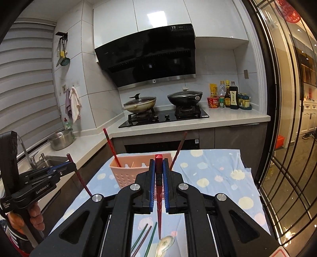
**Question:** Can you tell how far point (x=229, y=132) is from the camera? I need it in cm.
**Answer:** 79.7 cm from the camera.

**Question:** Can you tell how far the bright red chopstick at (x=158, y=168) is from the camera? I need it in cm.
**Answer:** 11.7 cm from the camera.

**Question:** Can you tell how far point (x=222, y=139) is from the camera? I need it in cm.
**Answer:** 82.6 cm from the camera.

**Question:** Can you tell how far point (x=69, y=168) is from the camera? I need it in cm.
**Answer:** 17.3 cm from the camera.

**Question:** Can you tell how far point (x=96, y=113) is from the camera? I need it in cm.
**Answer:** 97.0 cm from the camera.

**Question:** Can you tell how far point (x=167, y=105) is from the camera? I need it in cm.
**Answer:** 136.6 cm from the camera.

